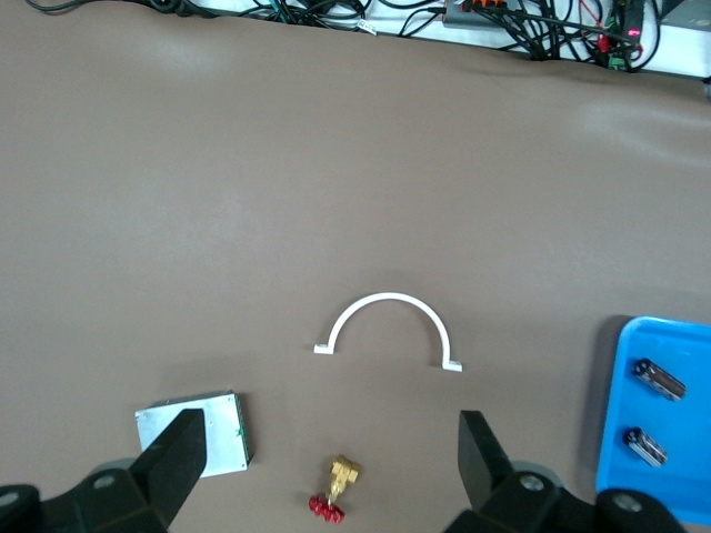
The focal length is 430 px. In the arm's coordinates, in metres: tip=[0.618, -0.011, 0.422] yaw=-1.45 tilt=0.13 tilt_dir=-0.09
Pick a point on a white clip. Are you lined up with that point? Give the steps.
White clip: at (322, 349)
Spot straight below the gripper: (344, 329)
Gap right in the picture ≈ -0.029 m
Gap up in the picture ≈ -0.024 m
Picture right, in the arm's axes = (cos(yaw), sin(yaw)) = (cos(-1.45), sin(-1.45)) = (0.121, -0.993)
Picture up, in the arm's axes = (-sin(yaw), cos(yaw)) = (0.993, 0.121)
Move = gap right · picture right + gap up · picture up = -0.029 · (0.121, -0.993) + (-0.024) · (0.993, 0.121) = (-0.027, 0.026) m
New position = tip + move = (0.618, -0.011) + (-0.027, 0.026) = (0.591, 0.015) m
Length of the move = √((-0.027)² + 0.026²) = 0.037 m
Lined up (within 0.02 m)? 0.037 ≥ 0.02, so no
